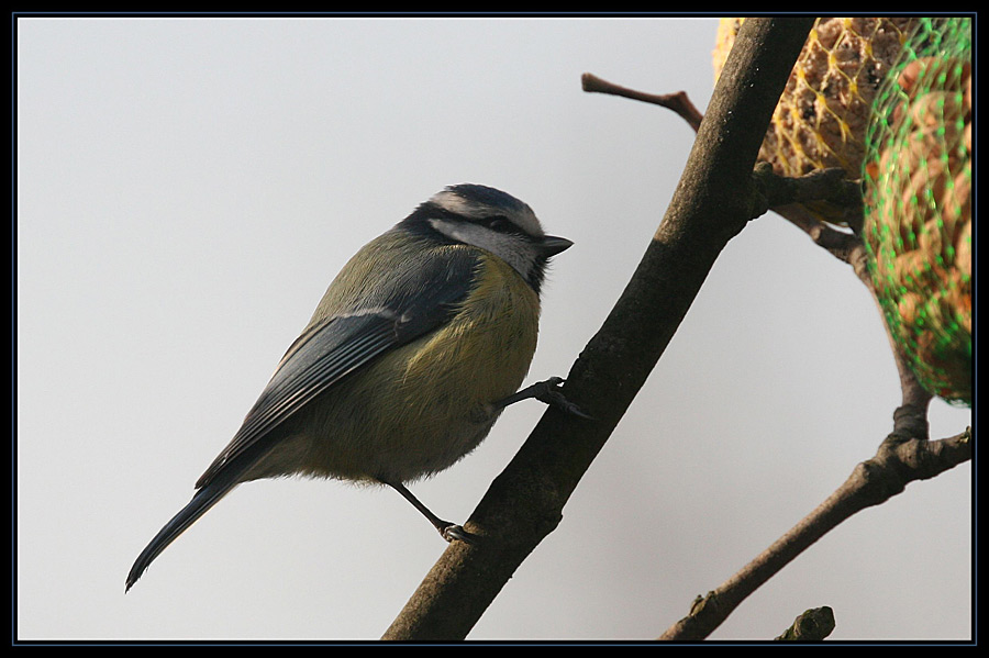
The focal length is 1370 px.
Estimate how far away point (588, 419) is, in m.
0.251
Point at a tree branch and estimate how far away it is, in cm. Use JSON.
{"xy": [617, 342], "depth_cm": 25.1}
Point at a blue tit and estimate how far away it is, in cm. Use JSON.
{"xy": [400, 359], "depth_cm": 28.4}
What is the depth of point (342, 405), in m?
0.283
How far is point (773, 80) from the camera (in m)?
0.240
